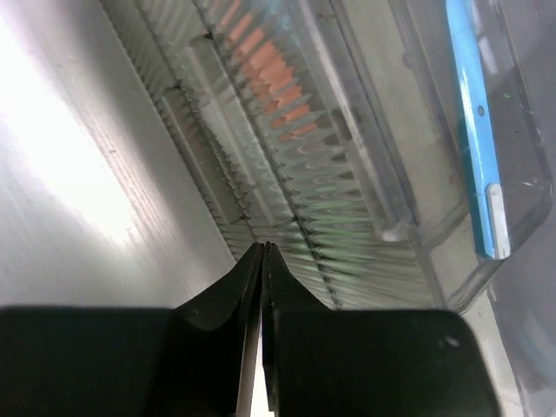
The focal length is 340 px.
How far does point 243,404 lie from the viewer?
0.082 metres

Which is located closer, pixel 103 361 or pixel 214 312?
pixel 103 361

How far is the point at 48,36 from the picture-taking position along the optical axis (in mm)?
176

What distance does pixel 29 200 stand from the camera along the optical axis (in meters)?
0.172

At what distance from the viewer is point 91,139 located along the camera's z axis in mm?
186

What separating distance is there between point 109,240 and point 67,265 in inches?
0.96

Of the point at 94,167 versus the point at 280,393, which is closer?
the point at 280,393

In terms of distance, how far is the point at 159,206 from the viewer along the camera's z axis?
202 millimetres

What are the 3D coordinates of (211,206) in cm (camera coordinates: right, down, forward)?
(-4.1, -0.5, 20.8)

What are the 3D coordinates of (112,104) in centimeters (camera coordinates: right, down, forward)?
(-9.3, -6.1, 19.0)

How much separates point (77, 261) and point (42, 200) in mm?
37

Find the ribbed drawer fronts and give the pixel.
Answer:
(287,156)

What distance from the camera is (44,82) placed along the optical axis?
175 mm

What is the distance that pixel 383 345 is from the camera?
0.105 feet

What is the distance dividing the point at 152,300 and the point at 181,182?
72 millimetres

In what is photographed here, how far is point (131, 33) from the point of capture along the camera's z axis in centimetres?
17.7

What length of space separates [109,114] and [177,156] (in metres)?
0.043

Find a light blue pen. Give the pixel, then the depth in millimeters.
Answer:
(473,122), 147 millimeters

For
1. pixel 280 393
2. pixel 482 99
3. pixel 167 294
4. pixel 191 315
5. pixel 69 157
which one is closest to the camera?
pixel 280 393
